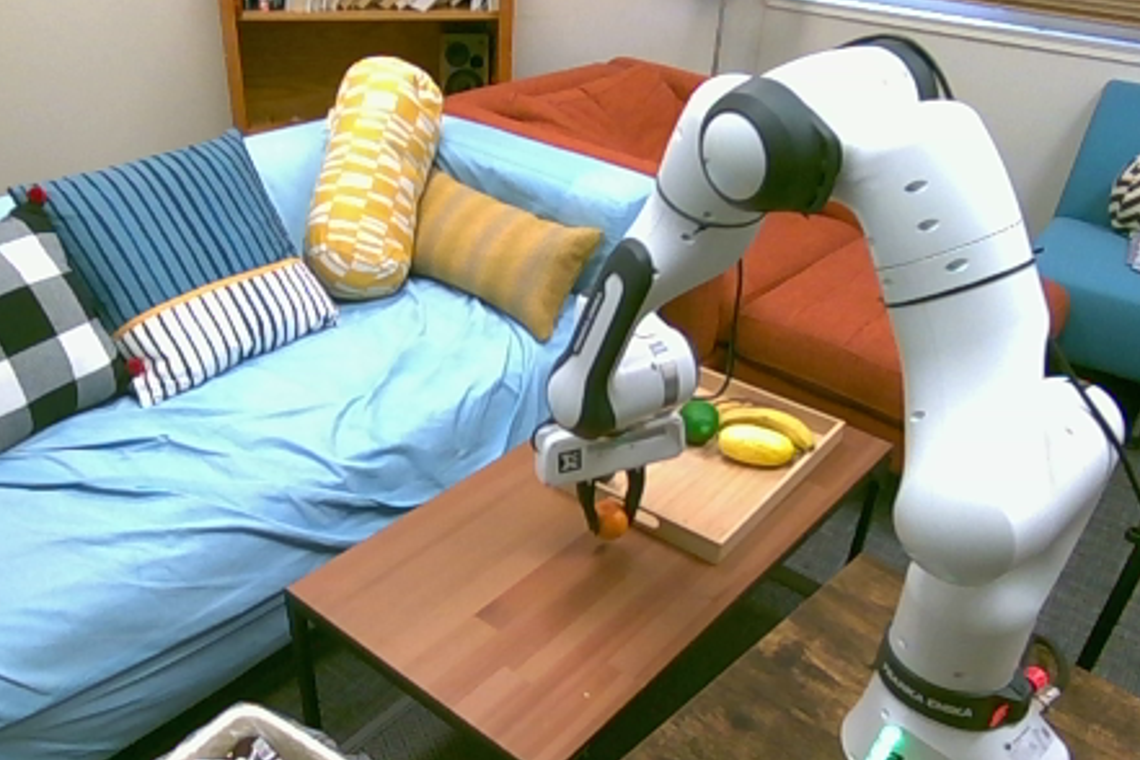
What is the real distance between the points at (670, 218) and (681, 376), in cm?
22.0
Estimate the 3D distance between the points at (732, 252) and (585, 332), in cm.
17.6
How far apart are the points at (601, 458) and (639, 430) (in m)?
0.061
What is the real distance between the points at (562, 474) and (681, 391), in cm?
21.4
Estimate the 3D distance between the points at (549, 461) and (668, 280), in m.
0.353
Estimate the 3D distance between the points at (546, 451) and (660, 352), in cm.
21.3
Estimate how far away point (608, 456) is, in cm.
131.1
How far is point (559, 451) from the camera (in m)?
1.284
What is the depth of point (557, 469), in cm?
129.7
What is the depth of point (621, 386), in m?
1.099
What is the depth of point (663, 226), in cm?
98.5
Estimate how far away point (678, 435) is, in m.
1.325
